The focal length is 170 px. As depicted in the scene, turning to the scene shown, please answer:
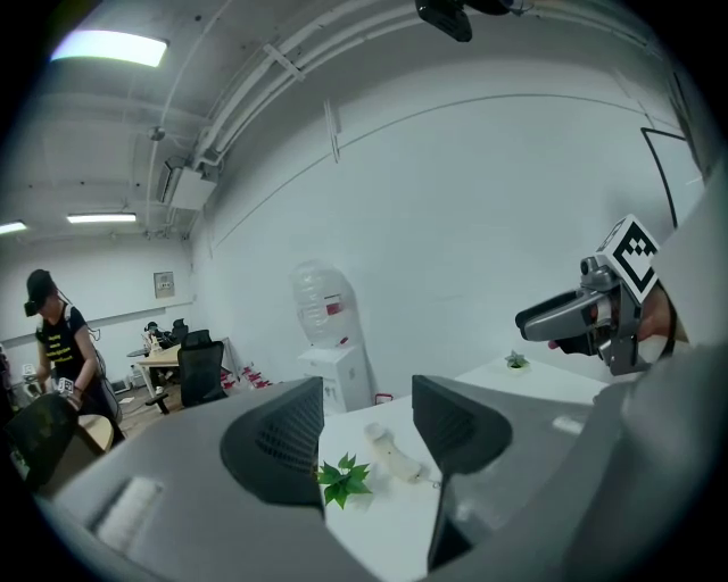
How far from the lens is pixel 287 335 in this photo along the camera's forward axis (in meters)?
1.399

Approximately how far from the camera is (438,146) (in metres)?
0.701

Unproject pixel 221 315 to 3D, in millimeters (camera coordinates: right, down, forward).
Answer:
(-2234, 356, 2175)

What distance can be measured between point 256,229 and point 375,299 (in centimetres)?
139.0

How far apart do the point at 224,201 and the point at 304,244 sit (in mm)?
1888

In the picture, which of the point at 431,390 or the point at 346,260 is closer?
the point at 431,390

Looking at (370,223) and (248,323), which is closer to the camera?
(370,223)

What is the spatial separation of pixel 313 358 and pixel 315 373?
8.4 centimetres

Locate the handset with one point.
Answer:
(395,455)

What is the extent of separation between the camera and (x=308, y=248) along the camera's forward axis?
1160 mm

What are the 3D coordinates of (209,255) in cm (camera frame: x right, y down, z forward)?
(-255.5, -60.9, 220.2)

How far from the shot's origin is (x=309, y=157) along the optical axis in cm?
107.4

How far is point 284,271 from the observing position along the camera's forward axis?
1.307 m

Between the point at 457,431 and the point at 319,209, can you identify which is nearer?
the point at 457,431

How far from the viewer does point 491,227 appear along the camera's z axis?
662mm

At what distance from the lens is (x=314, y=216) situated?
3.636ft

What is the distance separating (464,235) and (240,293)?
219.4 centimetres

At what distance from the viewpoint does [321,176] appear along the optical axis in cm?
104.6
